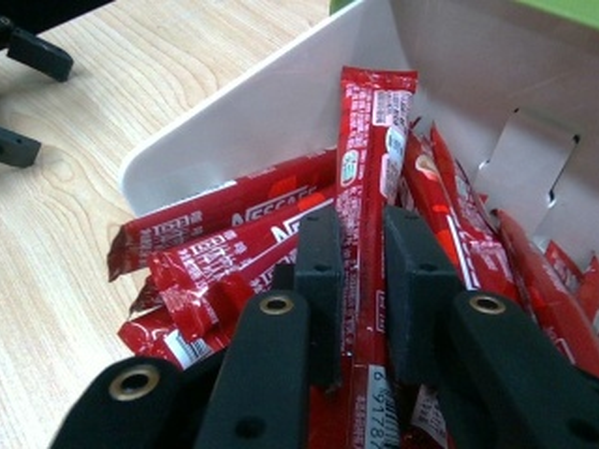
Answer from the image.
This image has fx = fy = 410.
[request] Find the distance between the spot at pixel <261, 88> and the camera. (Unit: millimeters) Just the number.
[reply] 129
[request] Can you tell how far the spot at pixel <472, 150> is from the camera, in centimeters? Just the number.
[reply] 18.3
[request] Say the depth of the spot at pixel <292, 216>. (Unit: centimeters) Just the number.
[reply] 11.7
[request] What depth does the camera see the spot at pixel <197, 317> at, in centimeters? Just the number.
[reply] 9.1
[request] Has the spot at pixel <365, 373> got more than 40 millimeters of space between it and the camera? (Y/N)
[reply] Y
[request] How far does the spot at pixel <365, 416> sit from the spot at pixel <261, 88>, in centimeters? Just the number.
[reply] 9.9
